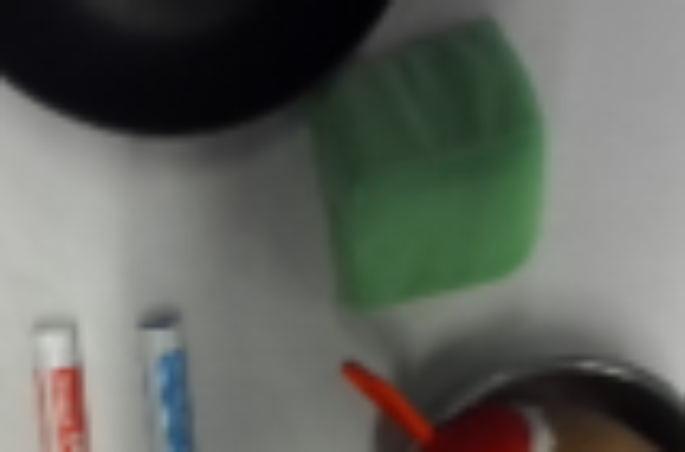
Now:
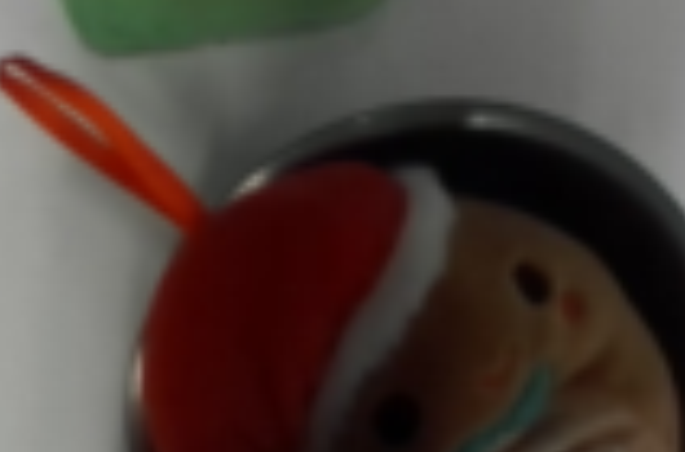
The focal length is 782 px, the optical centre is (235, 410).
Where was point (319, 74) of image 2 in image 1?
[479, 310]
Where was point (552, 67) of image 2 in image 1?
[616, 293]
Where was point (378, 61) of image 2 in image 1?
[513, 300]
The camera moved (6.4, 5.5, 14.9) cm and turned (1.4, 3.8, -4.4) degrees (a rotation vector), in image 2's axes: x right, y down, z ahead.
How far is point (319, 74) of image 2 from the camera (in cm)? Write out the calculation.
Match in image 1: (479, 310)
Lens distortion: small
Without the rotation = (479, 310) rotated by (-1.4, -3.8, 4.4) degrees = (429, 348)
Parallax in y = 348 − 74 = 274 px
Pixels from centre = 348 − 410 = -62 px
Depth = (focal length × move down − pixels from centre × move ahead) / parallax = (782 × 5.5 − (-62) × 14.9) / 274 = (4301 − (-923.8)) / 274 = 5224.8 / 274 = 19.1 cm
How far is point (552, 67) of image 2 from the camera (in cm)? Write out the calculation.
Match in image 1: (616, 293)
Lens distortion: small
Without the rotation = (616, 293) rotated by (-1.4, -3.8, 4.4) degrees = (560, 342)
Parallax in y = 342 − 67 = 275 px
Pixels from centre = 342 − 410 = -68 px
Depth = (focal length × move down − pixels from centre × move ahead) / parallax = (782 × 5.5 − (-68) × 14.9) / 275 = (4301 − (-1013.2)) / 275 = 5314.2 / 275 = 19.3 cm
